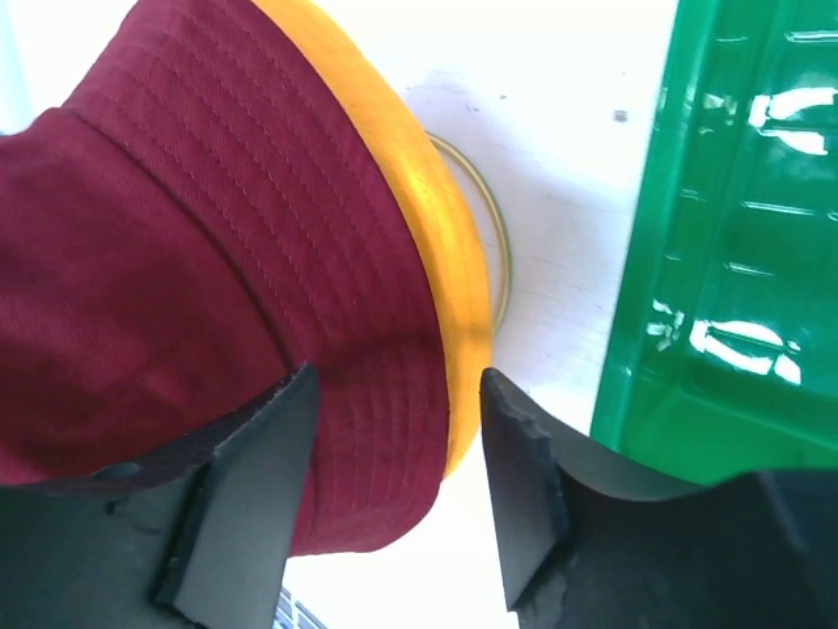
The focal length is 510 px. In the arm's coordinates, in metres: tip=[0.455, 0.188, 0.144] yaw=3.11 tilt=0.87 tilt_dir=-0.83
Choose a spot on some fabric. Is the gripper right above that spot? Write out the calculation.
Fabric: pixel (204, 235)
Spot straight below the gripper: (451, 354)
Error right in the picture ≈ -0.044 m
Error up in the picture ≈ 0.041 m
Picture right, in the arm's axes = (cos(yaw), sin(yaw)) = (cos(3.11), sin(3.11)) = (-1.000, 0.032)
Picture up, in the arm's axes = (-sin(yaw), cos(yaw)) = (-0.032, -1.000)
Move = error right × picture right + error up × picture up = -0.044 × (-1.000, 0.032) + 0.041 × (-0.032, -1.000) = (0.043, -0.042) m
Goal = tip + move = (0.455, 0.188) + (0.043, -0.042) = (0.498, 0.146) m
Length of the move = √(0.043² + (-0.042)²) = 0.060 m
Lined up (within 0.02 m)? 0.060 ≥ 0.02, so no
